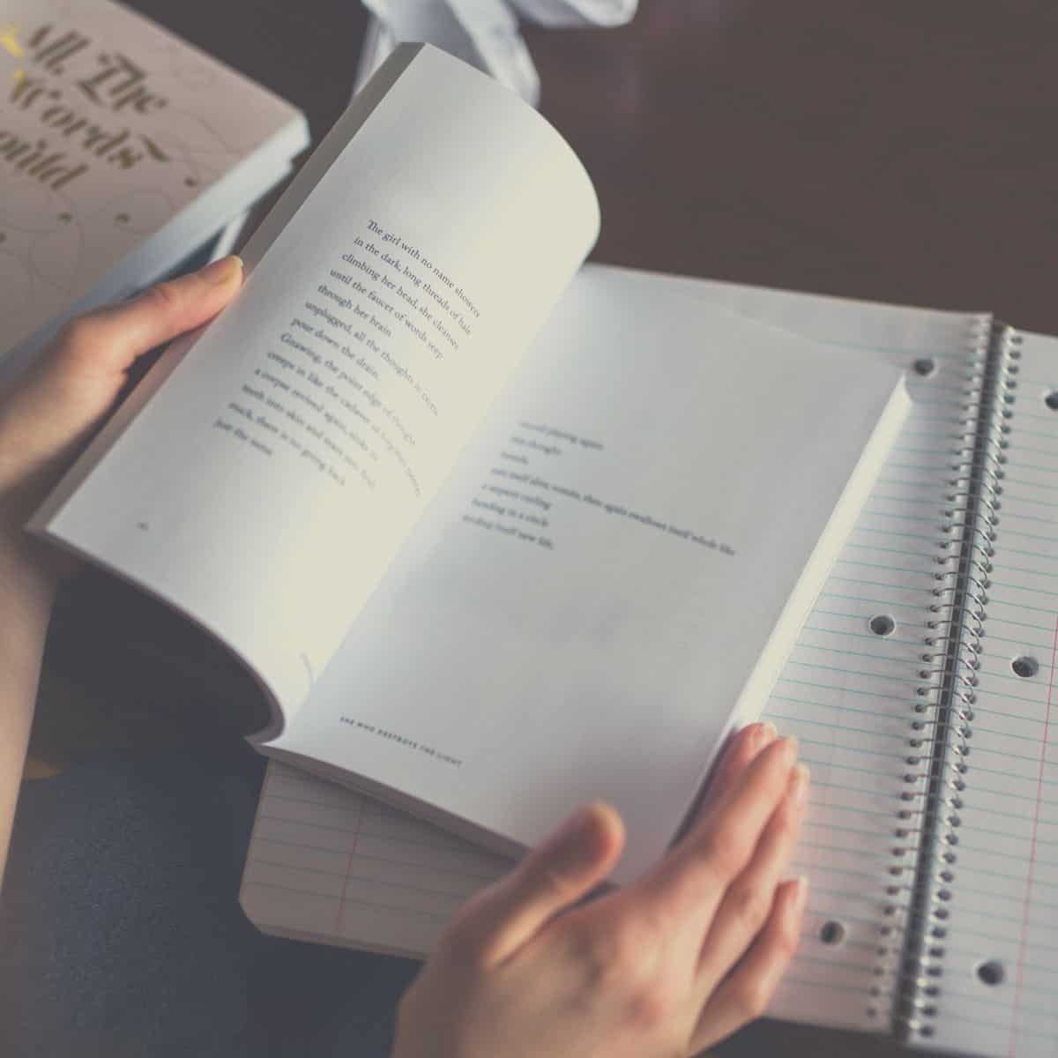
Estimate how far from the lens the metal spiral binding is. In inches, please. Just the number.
23.8
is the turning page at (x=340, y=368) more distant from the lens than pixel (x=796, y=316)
No
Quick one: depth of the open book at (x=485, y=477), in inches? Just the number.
24.8
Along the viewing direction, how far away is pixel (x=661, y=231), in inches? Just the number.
28.0
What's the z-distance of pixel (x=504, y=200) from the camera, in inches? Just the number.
24.4
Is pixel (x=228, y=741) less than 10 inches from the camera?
No
